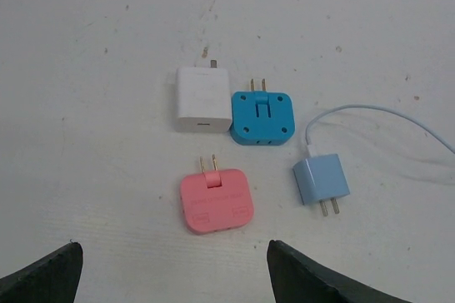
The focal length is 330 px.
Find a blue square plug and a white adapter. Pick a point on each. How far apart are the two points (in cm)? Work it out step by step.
Blue square plug: at (320, 178), depth ≈ 30.7 cm
White adapter: at (203, 92), depth ≈ 31.0 cm
Difference in the image plane ≈ 13.8 cm
Depth difference = 31.0 - 30.7 = 0.3 cm
Total distance = √(difference in the image plane² + depth difference²) = √(13.8² + 0.3²) = 13.8 cm
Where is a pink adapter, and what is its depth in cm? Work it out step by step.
Pixel: (217, 202)
Edges: (180, 199), (248, 186)
Size in pixels = √((248 - 180)² + (199 - 186)²) = 69 px
Physical size ≈ 6.5 cm
Distance = focal length × physical size / size in pixels = 330 × 6.5 / 69 = 31.1 cm
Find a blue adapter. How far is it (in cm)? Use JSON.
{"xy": [263, 115], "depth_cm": 33.0}
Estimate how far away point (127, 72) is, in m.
0.341
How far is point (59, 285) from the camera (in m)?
0.121
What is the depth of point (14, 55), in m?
0.332
